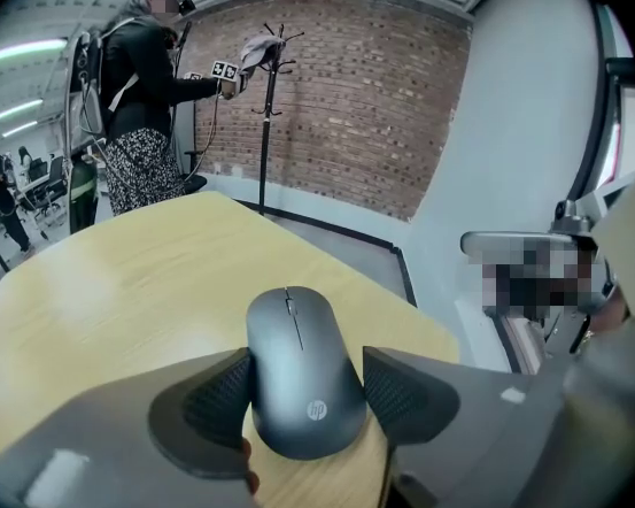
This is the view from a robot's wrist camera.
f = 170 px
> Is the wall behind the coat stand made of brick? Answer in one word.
Yes
> What's nearer the camera in this picture, pixel (314, 399) or pixel (357, 260)? Answer in JSON.
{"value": "pixel (314, 399)"}
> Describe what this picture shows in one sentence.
A dark grey HP computer mouse sits on a light wooden table between the two jaws of a gripper, with a person standing near a coat stand and a brick wall in the background.
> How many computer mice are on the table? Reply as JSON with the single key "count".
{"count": 1}
> Of pixel (359, 175) and the grey HP mouse at (303, 366), which is a longer way from the camera? Answer in JSON.
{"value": "pixel (359, 175)"}
